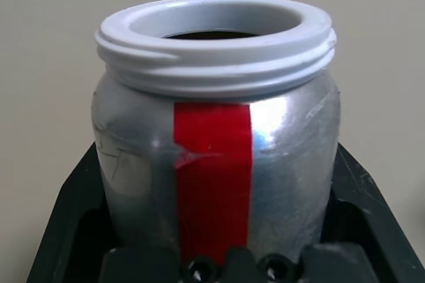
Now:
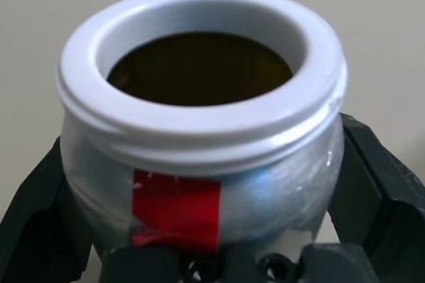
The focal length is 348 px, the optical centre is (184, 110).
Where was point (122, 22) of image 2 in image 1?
moved
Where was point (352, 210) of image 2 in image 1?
on the gripper
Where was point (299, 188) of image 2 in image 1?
moved
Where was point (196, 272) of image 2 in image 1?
on the gripper
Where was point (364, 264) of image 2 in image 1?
on the gripper
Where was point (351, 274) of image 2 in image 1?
on the gripper
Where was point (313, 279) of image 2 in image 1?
on the gripper
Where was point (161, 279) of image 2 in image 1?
on the gripper
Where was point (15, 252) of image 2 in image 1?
on the gripper
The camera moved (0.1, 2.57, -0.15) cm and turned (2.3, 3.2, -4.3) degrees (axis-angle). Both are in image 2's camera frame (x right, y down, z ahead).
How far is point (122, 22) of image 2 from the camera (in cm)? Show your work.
Match in image 1: it moved, so can't triangulate
Estimated depth ≈ 8.5 cm
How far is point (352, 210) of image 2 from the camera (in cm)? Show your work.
Match in image 1: it moves with the camera, so can't triangulate
Estimated depth ≈ 8.6 cm
